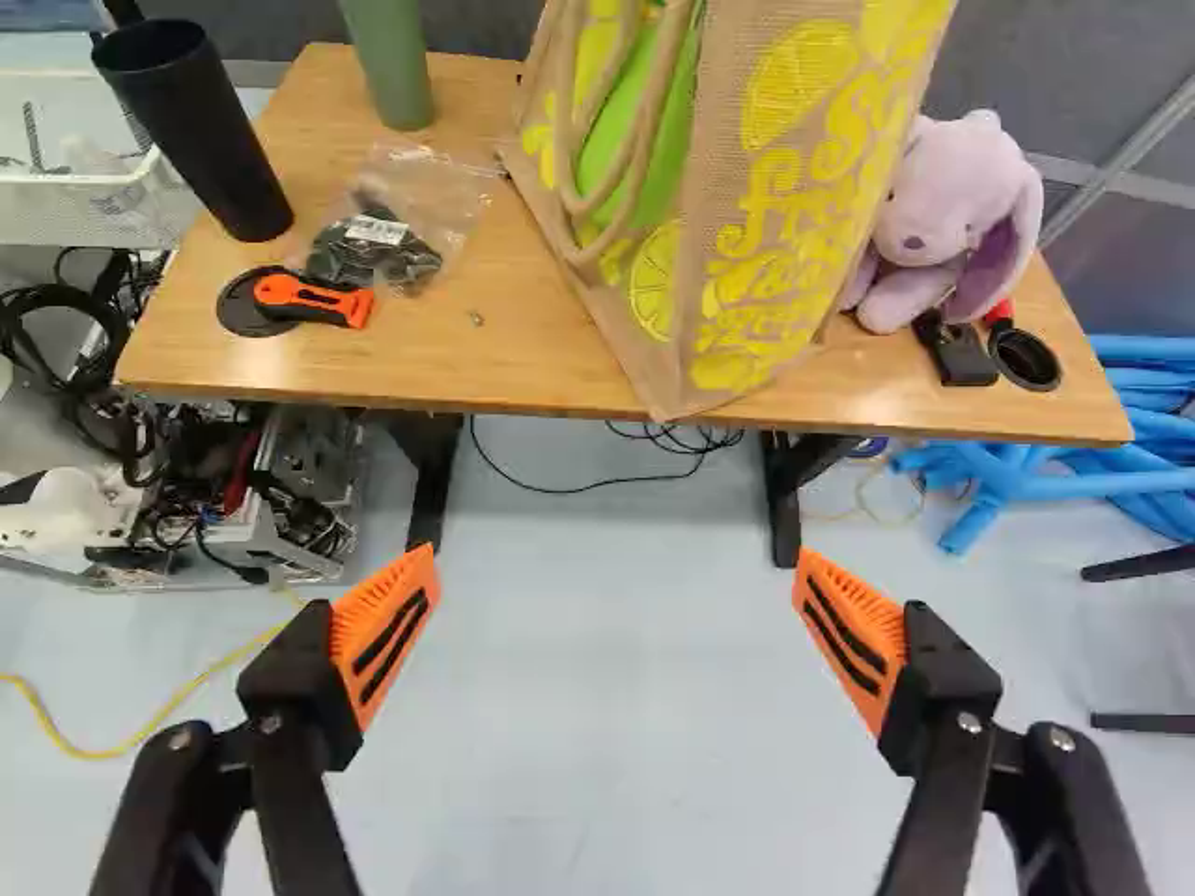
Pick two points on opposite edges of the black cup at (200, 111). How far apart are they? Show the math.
Actual span: about 8.1 cm
Edges: (155, 143), (233, 89)
Span in pixels = sqrt((233 - 155)^2 + (143 - 89)^2) = 95 px
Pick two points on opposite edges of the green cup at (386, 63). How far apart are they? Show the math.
Actual span: about 7.0 cm
Edges: (363, 67), (423, 57)
Span in pixels = sqrt((423 - 363)^2 + (67 - 57)^2) = 61 px
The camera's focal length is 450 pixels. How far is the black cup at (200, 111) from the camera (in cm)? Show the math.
Depth = focal length * actual span / span in pixels = 450 * 8.1 / 95 = 38.4 cm
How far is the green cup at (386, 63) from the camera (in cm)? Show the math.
Depth = focal length * actual span / span in pixels = 450 * 7.0 / 61 = 51.6 cm
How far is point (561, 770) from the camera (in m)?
0.880
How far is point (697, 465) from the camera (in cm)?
120.2
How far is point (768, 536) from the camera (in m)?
1.139
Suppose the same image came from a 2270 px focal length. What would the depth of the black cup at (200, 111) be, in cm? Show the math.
Depth = focal length * actual span / span in pixels = 2270 * 8.1 / 95 = 193.5 cm
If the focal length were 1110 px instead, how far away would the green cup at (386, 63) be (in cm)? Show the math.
Depth = focal length * actual span / span in pixels = 1110 * 7.0 / 61 = 127.4 cm
